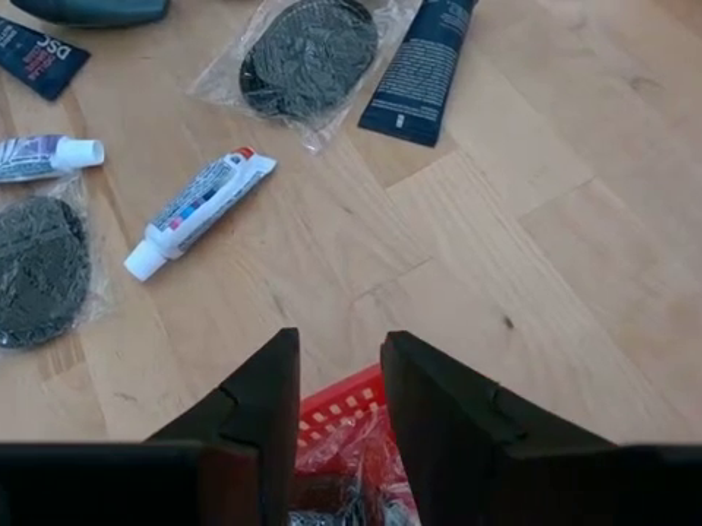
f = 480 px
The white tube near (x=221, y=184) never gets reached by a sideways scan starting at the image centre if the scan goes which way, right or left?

right

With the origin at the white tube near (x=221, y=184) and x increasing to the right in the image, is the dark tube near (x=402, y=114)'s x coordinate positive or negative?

positive

